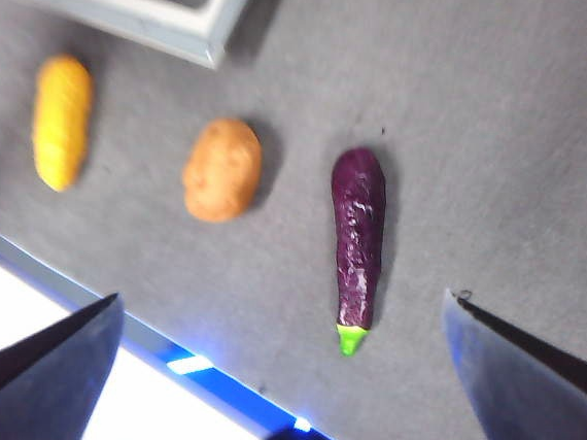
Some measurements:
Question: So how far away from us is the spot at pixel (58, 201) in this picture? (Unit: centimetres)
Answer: 48.4

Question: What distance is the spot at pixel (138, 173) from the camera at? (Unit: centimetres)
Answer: 46.2

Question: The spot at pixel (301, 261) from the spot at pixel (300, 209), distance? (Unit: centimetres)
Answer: 4.6

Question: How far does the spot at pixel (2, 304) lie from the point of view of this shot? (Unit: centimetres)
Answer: 49.1

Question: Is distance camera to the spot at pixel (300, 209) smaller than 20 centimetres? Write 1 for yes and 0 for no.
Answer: 0

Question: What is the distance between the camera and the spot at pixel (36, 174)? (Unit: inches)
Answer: 19.5

